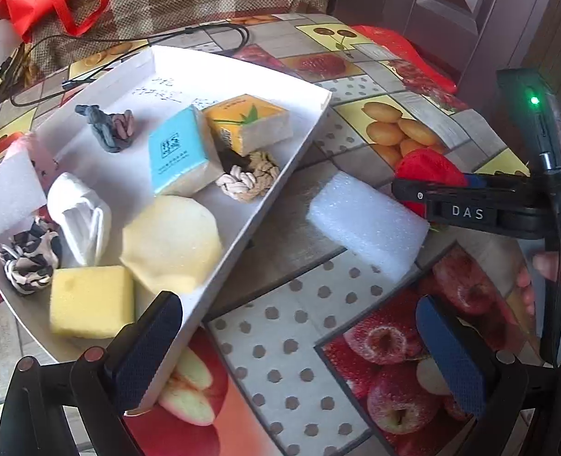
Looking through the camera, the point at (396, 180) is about 22.4 centimetres away.
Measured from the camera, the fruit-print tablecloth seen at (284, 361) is 16.4 centimetres away.
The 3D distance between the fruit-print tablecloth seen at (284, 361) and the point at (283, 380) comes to 1.3 centimetres.
